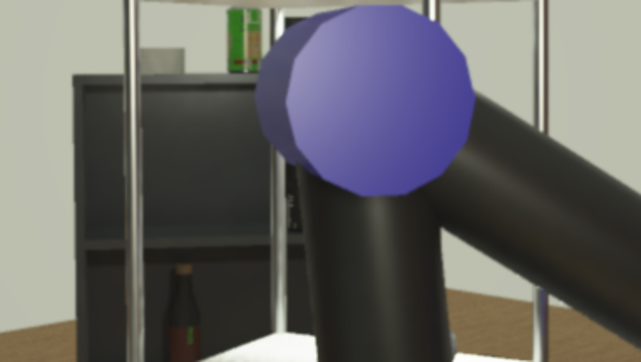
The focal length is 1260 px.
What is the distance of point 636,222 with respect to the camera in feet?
2.093

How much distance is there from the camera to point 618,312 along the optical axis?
646 mm

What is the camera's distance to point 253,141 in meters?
2.493

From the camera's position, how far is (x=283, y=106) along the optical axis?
593mm

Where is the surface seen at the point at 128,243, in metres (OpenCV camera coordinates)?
(-0.134, 0.044, 0.881)

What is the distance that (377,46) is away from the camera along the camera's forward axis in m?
0.591

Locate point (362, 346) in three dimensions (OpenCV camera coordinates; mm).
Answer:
(20, 80, 623)

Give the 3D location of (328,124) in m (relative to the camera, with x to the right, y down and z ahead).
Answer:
(0.004, -0.026, 0.589)

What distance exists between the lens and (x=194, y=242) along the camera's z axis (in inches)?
90.97

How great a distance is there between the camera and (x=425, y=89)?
597 millimetres

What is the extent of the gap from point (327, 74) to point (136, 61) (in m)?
0.313

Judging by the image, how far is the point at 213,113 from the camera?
2475 mm

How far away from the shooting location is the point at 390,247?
0.617m
